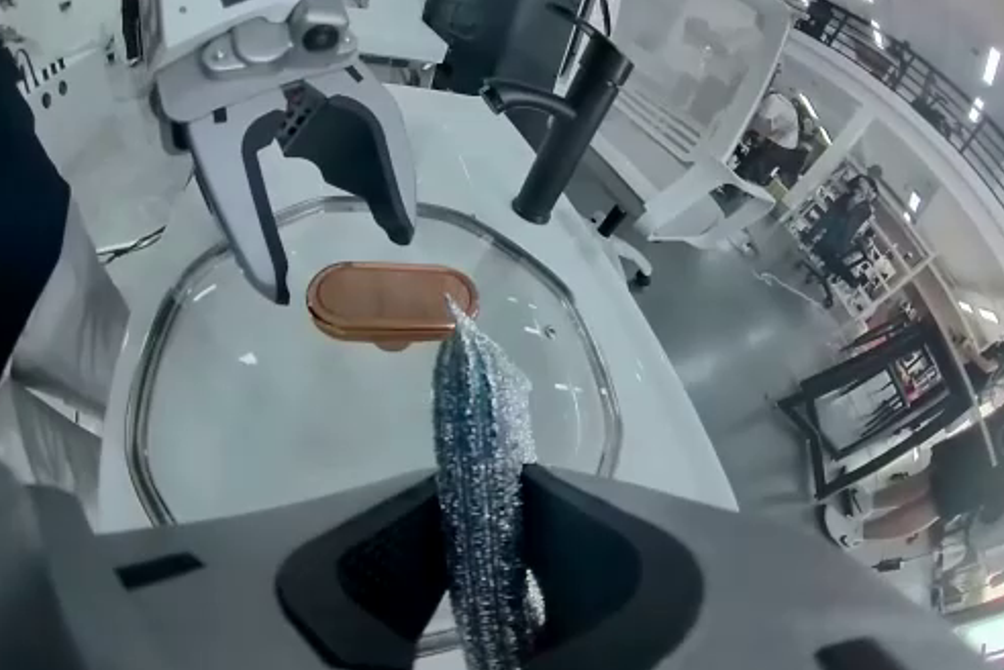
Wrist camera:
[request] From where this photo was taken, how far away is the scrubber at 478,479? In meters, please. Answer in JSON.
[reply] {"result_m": 0.078}
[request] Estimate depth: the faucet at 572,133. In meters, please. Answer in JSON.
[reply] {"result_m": 0.248}
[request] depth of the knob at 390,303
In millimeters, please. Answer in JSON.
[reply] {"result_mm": 125}
